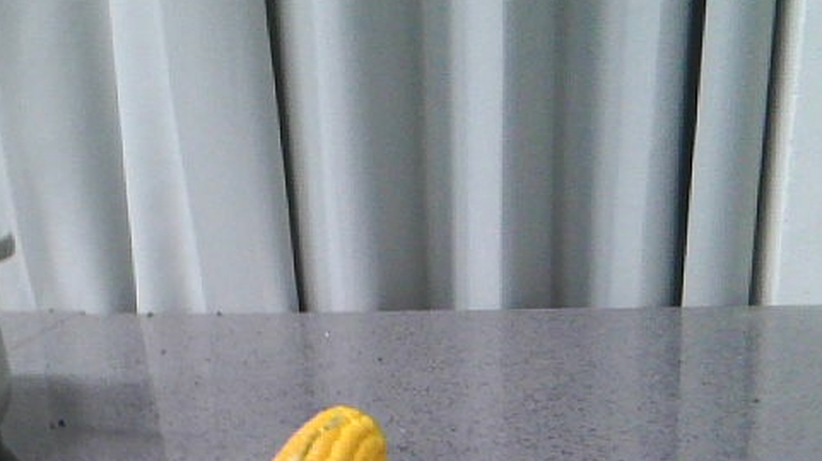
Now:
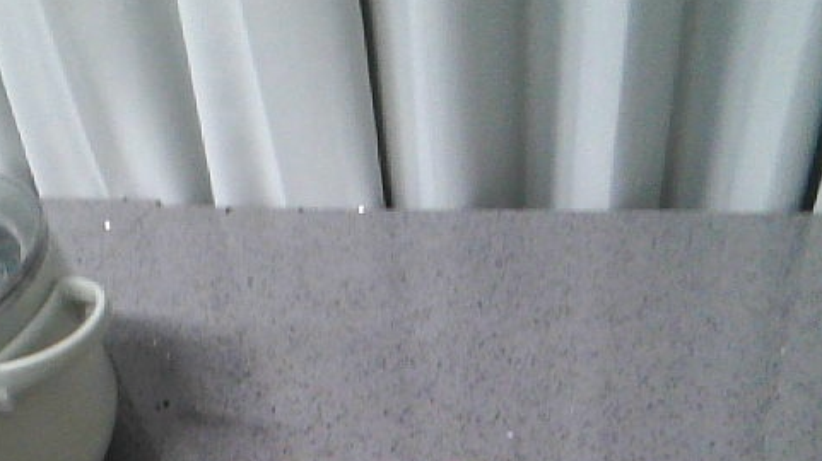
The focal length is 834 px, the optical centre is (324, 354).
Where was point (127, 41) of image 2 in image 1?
[70, 163]
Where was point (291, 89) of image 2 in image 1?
[215, 200]
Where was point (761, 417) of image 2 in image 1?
[638, 413]
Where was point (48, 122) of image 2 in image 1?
out of view
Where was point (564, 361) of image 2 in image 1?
[457, 387]
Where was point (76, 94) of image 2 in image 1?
[16, 208]
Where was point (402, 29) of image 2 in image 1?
[314, 150]
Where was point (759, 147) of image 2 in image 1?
[626, 254]
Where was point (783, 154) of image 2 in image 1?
[647, 258]
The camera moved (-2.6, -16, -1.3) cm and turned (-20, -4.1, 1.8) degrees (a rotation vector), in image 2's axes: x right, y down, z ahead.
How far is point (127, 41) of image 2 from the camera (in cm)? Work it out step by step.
Match in image 1: (70, 163)
Lens distortion: small
Corrected for the turn = (70, 163) rotated by (20, 4.1, -1.8) degrees = (89, -168)
Shift in y = -168 - 41 = -209 px
Pixels from centre = -168 - 354 = -522 px
Depth = (focal length * move down - pixels from centre * move ahead) / shift = (834 * (-16) - (-522) * (-1.3)) / (-209) = (-13344 - 678.6) / (-209) = -14022.6 / (-209) = 67.1 cm
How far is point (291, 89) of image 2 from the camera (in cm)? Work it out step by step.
Match in image 1: (215, 200)
Lens distortion: small
Corrected for the turn = (215, 200) rotated by (20, 4.1, -1.8) degrees = (255, -131)
Shift in y = -131 - 89 = -220 px
Pixels from centre = -131 - 354 = -485 px
Depth = (focal length * move down - pixels from centre * move ahead) / shift = (834 * (-16) - (-485) * (-1.3)) / (-220) = (-13344 - 630.5) / (-220) = -13974.5 / (-220) = 63.5 cm
